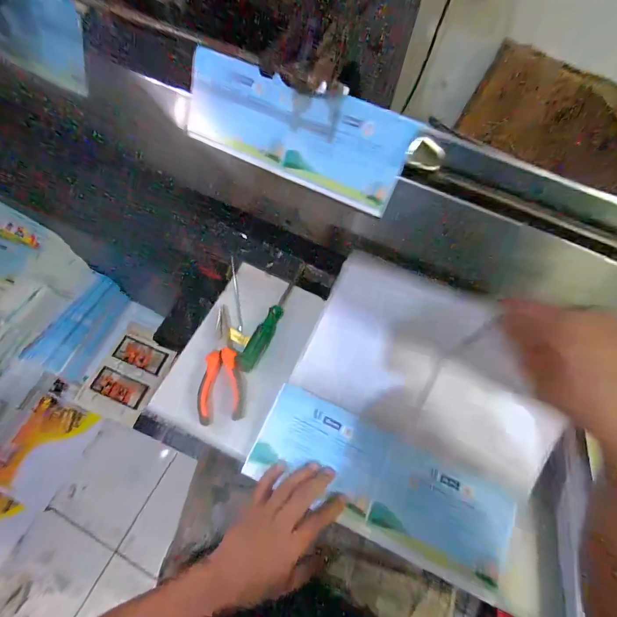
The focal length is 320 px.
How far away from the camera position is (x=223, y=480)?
1.510 feet

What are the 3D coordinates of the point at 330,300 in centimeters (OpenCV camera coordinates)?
(2.7, -1.0, 40.4)

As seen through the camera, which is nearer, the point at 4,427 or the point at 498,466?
the point at 498,466

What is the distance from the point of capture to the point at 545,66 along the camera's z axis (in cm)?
69.5

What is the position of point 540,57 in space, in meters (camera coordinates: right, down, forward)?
(0.494, -0.533, 0.691)

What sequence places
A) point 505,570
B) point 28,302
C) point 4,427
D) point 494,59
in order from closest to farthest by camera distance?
1. point 505,570
2. point 494,59
3. point 28,302
4. point 4,427

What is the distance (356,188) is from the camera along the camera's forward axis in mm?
439

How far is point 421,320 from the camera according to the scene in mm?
386

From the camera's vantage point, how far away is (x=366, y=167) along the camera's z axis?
42.4 cm

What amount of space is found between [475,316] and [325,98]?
1.044 ft

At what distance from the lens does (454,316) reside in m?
0.370

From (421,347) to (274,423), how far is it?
20.5 cm

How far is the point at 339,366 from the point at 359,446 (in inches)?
3.94

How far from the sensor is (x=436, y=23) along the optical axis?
2.207 feet

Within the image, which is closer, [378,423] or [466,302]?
[466,302]

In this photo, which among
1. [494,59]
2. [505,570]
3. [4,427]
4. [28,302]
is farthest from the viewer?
[4,427]

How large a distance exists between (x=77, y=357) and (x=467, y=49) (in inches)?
53.23

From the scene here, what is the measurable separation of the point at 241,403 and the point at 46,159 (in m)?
0.821

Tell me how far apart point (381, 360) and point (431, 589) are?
1.002 ft

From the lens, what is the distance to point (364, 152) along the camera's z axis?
0.418 m

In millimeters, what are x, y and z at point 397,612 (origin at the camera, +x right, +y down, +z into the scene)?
(111, 378, 403)

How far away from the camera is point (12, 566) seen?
2.874ft

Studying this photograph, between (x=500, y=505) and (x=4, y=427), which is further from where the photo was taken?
(x=4, y=427)
